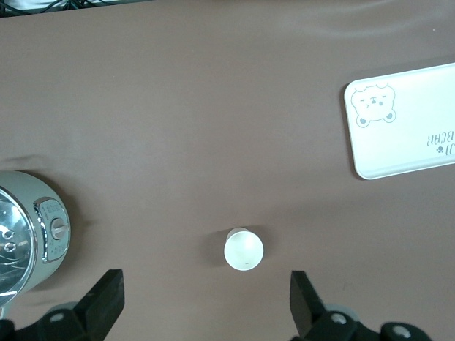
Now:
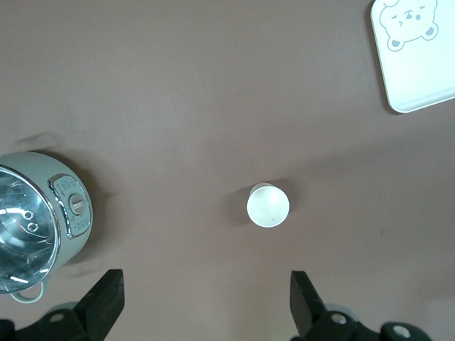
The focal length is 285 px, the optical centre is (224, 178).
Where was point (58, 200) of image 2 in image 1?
[40, 221]
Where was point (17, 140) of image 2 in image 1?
[6, 158]
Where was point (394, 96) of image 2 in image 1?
[360, 164]
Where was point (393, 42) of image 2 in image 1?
[361, 119]
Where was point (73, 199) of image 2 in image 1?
[55, 223]
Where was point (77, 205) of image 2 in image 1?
[58, 230]
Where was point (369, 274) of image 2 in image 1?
hidden
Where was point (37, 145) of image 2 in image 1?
[26, 166]
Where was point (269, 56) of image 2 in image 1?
[258, 116]
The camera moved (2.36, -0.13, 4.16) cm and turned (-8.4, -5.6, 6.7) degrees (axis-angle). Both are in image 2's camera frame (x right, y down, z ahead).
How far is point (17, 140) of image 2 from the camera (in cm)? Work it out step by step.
In image 1: (6, 158)
Lens distortion: small
Corrected for the turn = (6, 158) rotated by (8.4, 5.6, -6.7) degrees = (41, 141)
Disparity in x = 41 - 17 = 24 px
Pixels from centre = 41 - 224 = -183 px
Depth = (focal length * move right - pixels from centre * move ahead) / disparity = (285 * 2.36 - (-183) * 4.16) / 24 = (672.6 - (-761.28)) / 24 = 1433.88 / 24 = 59.7 cm
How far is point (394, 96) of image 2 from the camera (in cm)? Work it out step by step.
In image 1: (360, 164)
Lens distortion: small
Corrected for the turn = (360, 164) rotated by (8.4, 5.6, -6.7) degrees = (394, 101)
Disparity in y = 101 - 96 = 5 px, too small to triangulate
Estimated depth: about 54.4 cm
